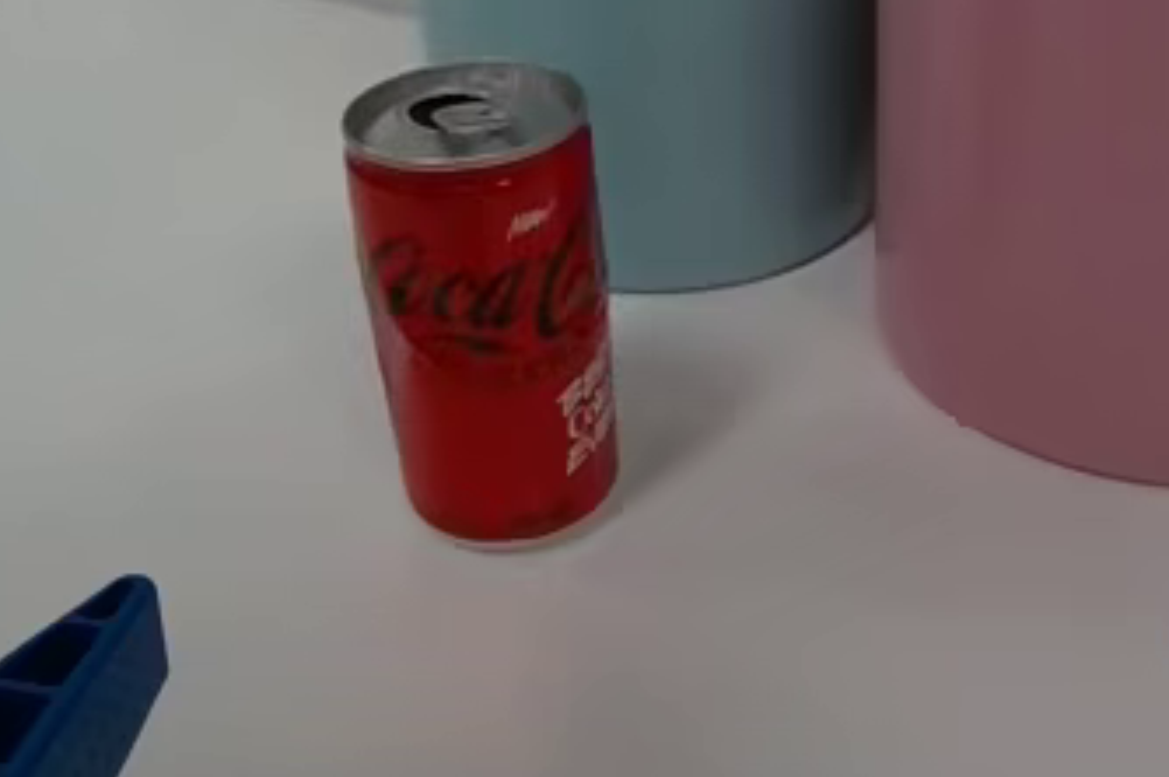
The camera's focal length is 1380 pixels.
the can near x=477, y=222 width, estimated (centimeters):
5.0
